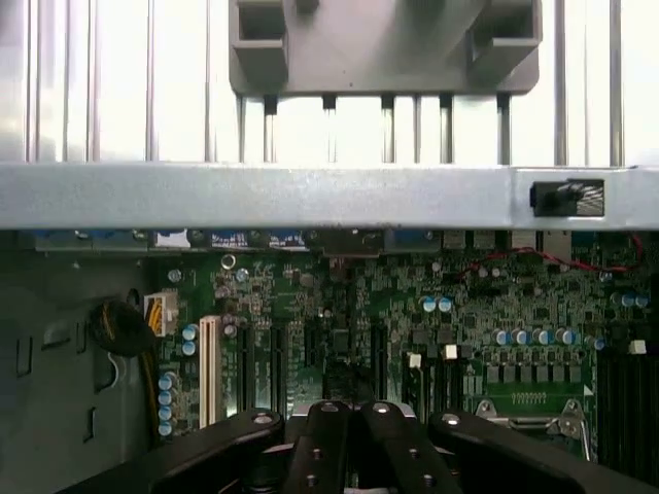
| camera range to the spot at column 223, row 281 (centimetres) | 25.0 |
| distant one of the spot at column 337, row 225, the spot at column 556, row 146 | spot at column 556, row 146 |
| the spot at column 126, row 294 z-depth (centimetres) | 22.4 |
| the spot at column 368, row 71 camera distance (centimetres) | 27.0 |
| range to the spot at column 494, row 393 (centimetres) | 25.1 |
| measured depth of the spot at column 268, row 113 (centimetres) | 27.4 |
